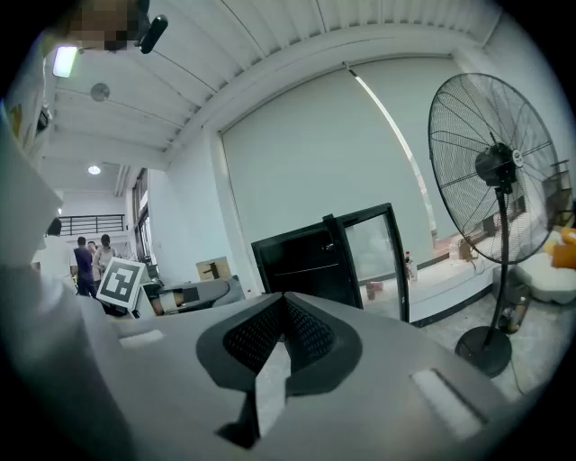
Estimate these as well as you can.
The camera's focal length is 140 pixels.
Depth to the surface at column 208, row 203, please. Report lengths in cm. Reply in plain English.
The camera sees the surface at column 208, row 203 at a depth of 129.0 centimetres.
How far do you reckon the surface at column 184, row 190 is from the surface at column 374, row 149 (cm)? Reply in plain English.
The direct distance between the surface at column 184, row 190 and the surface at column 374, row 149 works out to 209.8 centimetres.
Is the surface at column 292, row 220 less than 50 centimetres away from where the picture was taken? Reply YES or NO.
NO
